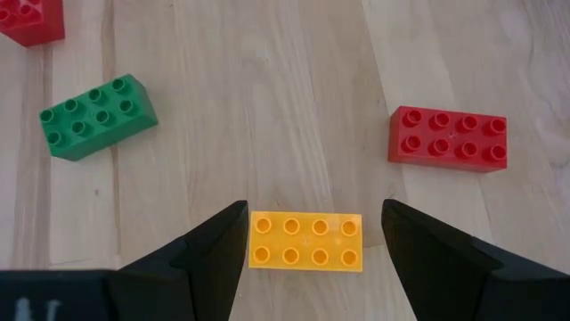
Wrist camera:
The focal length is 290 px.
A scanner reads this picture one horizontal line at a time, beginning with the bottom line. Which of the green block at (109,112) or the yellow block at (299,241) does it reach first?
the yellow block
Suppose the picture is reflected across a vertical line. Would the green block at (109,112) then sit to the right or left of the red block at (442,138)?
right
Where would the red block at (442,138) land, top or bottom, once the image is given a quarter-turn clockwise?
bottom
